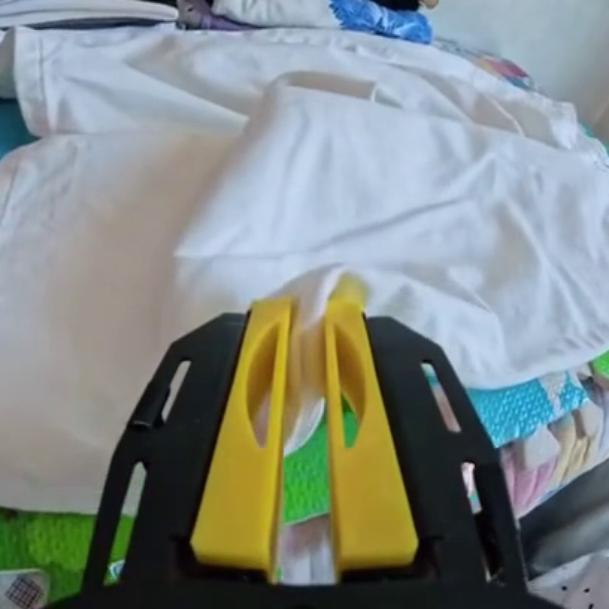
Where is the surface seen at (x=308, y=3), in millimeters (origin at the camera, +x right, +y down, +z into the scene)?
(5, -518, 617)

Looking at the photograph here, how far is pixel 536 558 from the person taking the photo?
542 millimetres

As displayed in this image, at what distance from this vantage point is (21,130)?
14.53 inches

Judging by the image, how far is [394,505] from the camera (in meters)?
0.068

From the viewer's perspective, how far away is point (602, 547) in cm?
51.2

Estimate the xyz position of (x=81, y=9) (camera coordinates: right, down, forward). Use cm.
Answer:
(-31.3, -40.6, 45.0)

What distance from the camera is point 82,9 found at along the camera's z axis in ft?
1.478

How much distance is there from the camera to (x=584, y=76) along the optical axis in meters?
1.513

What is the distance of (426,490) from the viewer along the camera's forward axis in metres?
0.069

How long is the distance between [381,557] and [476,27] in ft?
5.264

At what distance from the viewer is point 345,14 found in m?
0.639

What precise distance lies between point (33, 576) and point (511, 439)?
0.362 m

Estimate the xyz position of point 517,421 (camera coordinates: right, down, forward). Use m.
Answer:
(0.185, 0.103, 0.332)

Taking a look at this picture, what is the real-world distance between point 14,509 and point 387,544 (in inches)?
9.34

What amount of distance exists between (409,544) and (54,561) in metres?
0.227

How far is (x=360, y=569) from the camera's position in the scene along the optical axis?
0.199ft
